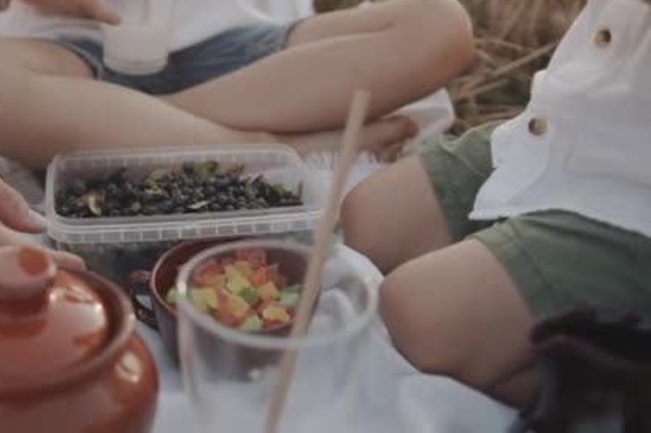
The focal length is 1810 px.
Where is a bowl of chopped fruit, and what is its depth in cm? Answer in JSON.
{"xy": [223, 289], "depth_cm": 101.6}
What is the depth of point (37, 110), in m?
1.32
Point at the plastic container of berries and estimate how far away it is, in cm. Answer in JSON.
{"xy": [173, 202], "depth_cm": 119.1}
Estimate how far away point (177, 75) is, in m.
1.46
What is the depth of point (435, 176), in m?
1.23
